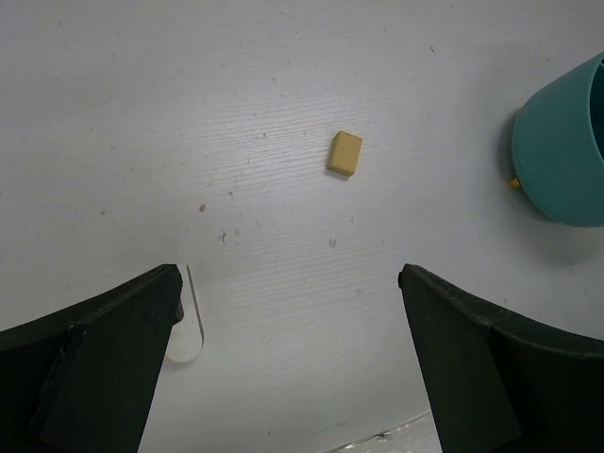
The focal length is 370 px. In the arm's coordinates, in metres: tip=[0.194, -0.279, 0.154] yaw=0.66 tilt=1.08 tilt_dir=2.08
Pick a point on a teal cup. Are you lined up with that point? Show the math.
Teal cup: pixel (559, 126)
Going straight down, the gripper lands at: (248, 283)
Offset right in the image ≈ 0.239 m
Offset up in the image ≈ 0.122 m
Image right, in the arm's axes = (cos(yaw), sin(yaw)) = (cos(0.66), sin(0.66)) = (0.790, 0.613)
Image up, in the arm's axes = (-sin(yaw), cos(yaw)) = (-0.613, 0.790)
Move = offset right · image right + offset up · image up = 0.239 · (0.790, 0.613) + 0.122 · (-0.613, 0.790) = (0.114, 0.243) m
New position = tip + move = (0.194, -0.279) + (0.114, 0.243) = (0.308, -0.036) m
Distance to move = √(0.114² + 0.243²) = 0.268 m
Lined up (within 0.02 m)? 0.268 ≥ 0.02, so no
